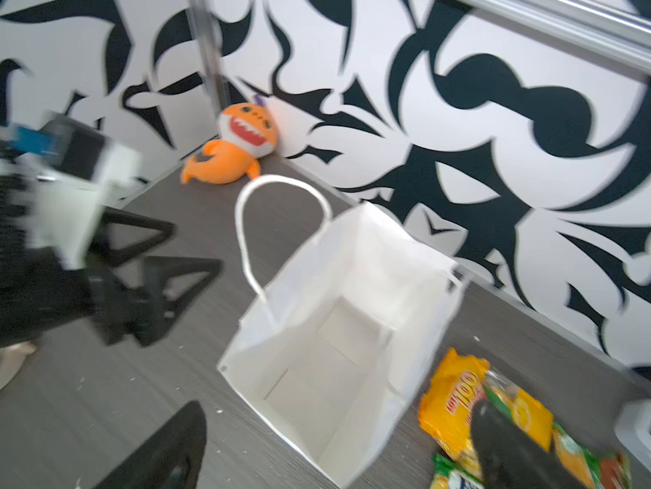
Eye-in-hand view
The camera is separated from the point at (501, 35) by 362mm.
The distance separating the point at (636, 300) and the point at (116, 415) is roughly 830mm.
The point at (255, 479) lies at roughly 397mm from the camera.
